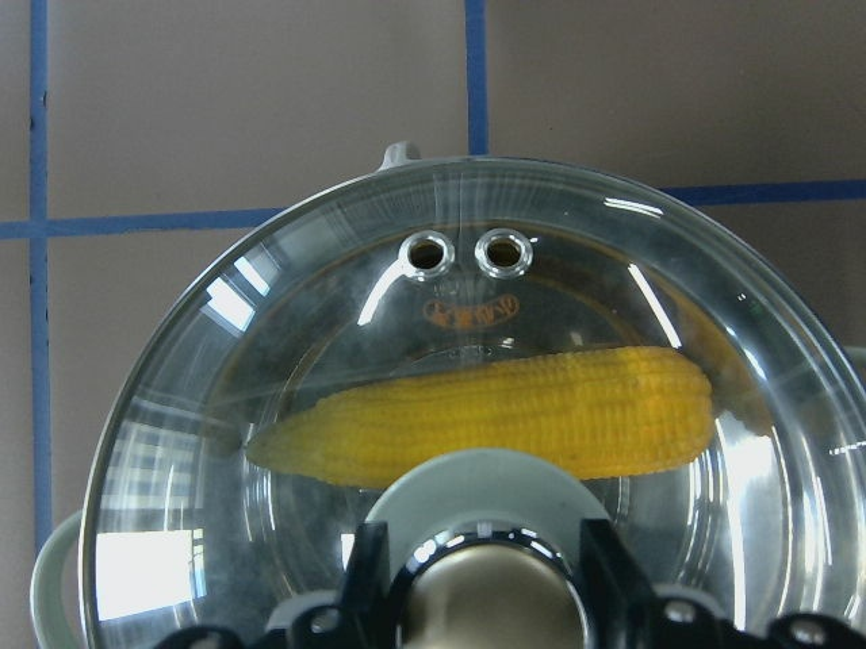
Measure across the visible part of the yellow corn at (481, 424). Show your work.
True size ≈ 16.8 cm
Endpoints: (248, 446), (709, 403)
Size in pixels = √((709 − 248)² + (446 − 403)²) = 463 px
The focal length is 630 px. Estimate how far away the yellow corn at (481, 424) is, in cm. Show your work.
Depth = focal length × true size ÷ size in pixels = 630 × 16.8 ÷ 463 = 22.9 cm
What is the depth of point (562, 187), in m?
0.200
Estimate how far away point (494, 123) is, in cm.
33.0
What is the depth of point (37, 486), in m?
0.337
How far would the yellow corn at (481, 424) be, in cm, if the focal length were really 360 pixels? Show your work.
Depth = focal length × true size ÷ size in pixels = 360 × 16.8 ÷ 463 = 13.1 cm
